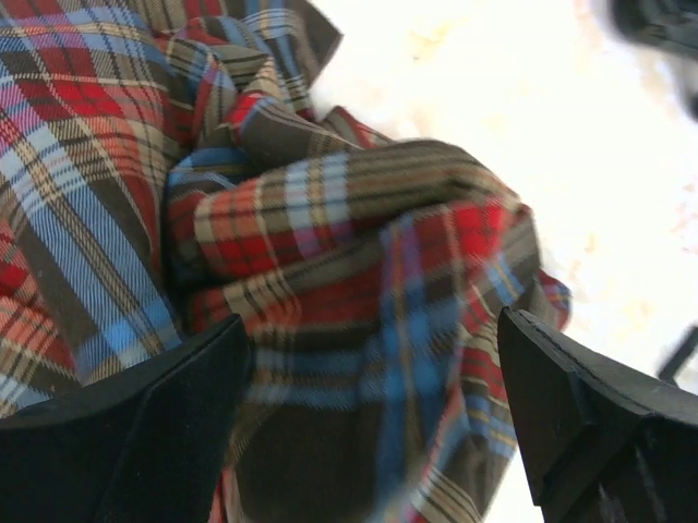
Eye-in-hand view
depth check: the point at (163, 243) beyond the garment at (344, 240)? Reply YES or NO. YES.
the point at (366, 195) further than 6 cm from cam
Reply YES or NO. YES.
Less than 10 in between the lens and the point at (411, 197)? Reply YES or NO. YES.
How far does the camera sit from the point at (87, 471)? Approx. 6.8 cm.
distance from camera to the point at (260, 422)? Approx. 15.3 cm.
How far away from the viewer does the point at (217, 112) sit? Approx. 22.1 cm.
